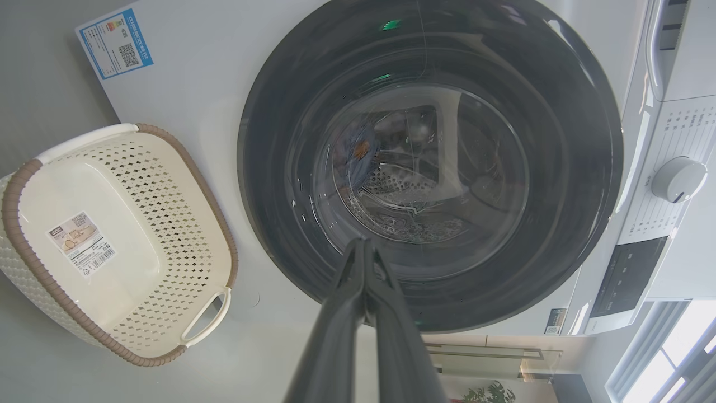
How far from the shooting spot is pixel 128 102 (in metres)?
0.338

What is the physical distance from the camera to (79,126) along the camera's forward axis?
34.8 cm

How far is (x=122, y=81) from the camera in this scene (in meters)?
0.328

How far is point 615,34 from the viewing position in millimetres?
256

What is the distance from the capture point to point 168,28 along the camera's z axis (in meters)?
0.304

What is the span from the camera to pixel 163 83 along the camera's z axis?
0.334 metres

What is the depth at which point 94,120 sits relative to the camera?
347 millimetres

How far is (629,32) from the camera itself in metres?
0.253

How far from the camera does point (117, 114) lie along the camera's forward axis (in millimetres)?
346
